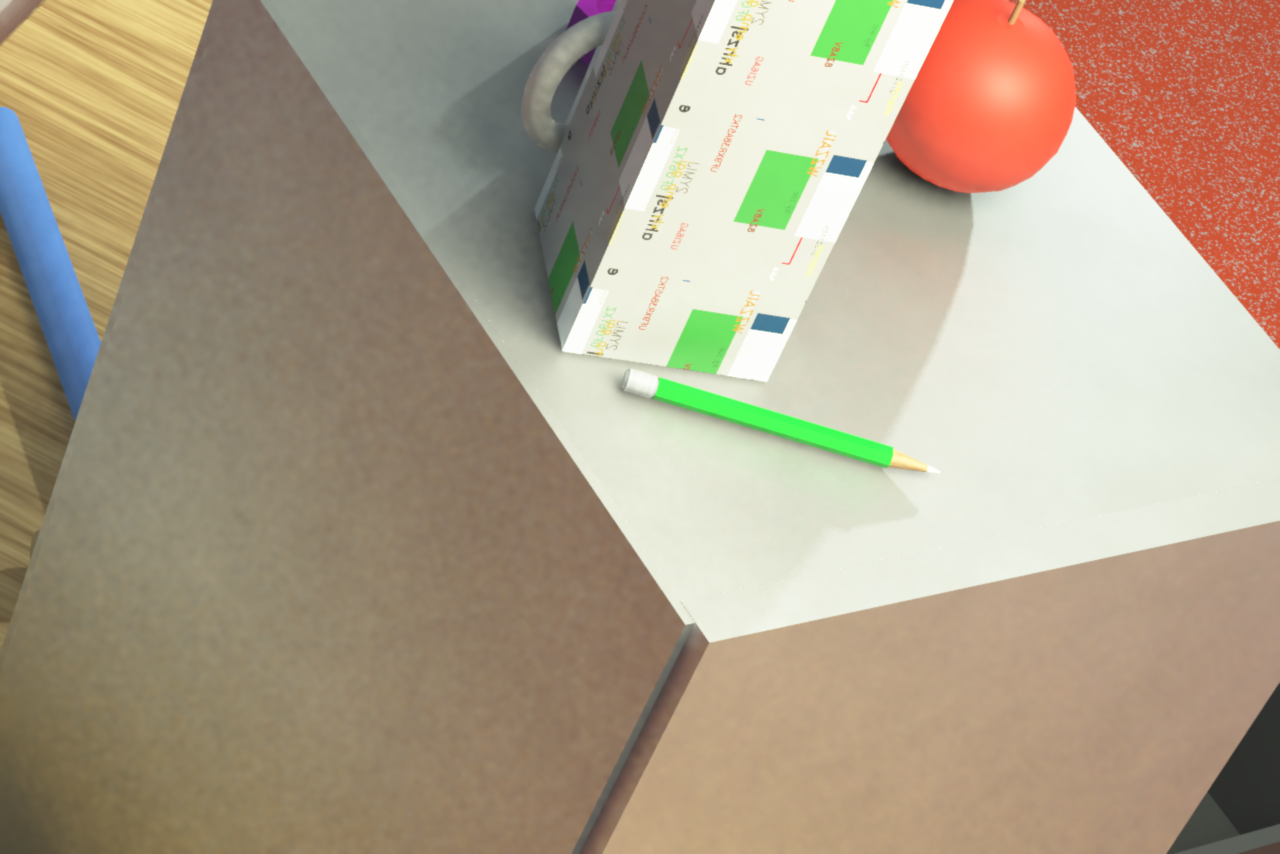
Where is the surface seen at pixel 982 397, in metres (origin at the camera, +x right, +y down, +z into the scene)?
(0.117, -0.010, 1.270)

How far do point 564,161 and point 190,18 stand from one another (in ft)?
2.912

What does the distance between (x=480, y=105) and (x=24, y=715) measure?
0.389 metres

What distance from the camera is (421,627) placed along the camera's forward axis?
4.151 ft

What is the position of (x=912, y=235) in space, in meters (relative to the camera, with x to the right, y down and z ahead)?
(0.098, -0.069, 1.324)

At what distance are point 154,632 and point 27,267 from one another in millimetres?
478

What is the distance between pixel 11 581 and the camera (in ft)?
5.663

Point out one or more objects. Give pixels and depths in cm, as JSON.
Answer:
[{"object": "pencil", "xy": [769, 421], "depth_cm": 121.2}]

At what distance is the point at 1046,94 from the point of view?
4.310 ft

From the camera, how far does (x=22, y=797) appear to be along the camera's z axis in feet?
5.074

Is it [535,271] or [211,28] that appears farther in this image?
[211,28]

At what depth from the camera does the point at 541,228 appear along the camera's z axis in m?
1.250

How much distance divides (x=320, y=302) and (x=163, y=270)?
0.113m

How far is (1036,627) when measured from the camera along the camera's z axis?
1.240m

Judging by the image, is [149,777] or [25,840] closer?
[149,777]

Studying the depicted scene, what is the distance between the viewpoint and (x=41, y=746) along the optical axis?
1525 mm

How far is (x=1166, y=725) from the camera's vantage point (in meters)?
1.351

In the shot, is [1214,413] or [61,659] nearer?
[1214,413]
